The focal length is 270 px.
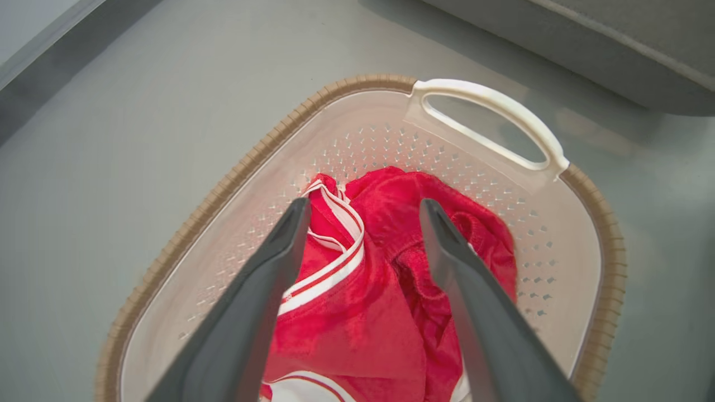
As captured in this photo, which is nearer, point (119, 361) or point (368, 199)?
point (119, 361)

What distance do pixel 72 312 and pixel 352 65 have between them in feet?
1.561

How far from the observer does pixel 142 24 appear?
446mm

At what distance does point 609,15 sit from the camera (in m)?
0.245

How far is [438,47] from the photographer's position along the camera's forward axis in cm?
39.8

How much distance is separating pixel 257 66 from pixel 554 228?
1.367 ft

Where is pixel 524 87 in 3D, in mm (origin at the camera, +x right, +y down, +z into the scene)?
(229, -146, 370)

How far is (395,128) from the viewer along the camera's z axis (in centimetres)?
23.9

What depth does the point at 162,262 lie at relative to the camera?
0.160 metres

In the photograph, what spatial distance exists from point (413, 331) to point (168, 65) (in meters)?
0.498

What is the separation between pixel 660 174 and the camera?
1.056 ft

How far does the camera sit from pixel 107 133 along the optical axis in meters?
0.380

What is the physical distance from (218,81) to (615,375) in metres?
0.602

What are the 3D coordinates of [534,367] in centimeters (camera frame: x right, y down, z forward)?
(3.4, 3.4, 5.2)

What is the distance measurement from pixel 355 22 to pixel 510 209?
0.362 metres

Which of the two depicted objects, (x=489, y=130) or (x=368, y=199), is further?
(x=489, y=130)

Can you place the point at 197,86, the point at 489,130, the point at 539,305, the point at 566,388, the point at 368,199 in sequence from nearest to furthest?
the point at 566,388 < the point at 539,305 < the point at 368,199 < the point at 489,130 < the point at 197,86

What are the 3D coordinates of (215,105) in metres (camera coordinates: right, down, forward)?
(-0.201, -0.124, 0.384)

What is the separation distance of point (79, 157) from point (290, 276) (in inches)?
18.84

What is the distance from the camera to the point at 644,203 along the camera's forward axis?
1.026 ft

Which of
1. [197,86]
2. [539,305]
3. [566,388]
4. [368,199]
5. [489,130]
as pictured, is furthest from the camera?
[197,86]

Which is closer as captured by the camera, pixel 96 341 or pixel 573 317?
pixel 573 317

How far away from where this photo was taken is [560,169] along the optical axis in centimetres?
17.4
